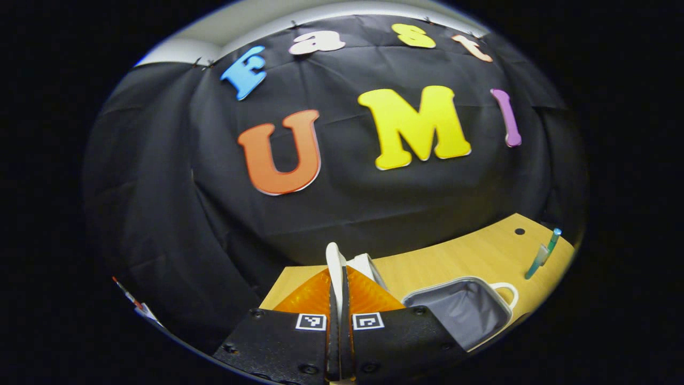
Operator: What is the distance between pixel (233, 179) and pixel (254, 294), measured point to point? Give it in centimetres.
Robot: 59.2 centimetres
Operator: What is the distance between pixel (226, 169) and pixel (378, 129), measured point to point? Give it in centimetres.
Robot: 61.8 centimetres
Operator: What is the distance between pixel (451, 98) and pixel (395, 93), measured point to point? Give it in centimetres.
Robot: 23.2 centimetres
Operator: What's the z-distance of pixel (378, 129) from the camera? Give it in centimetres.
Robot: 51.4 centimetres
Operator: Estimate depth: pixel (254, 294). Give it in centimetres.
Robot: 56.7 centimetres
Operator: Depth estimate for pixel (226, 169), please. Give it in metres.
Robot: 0.585 metres
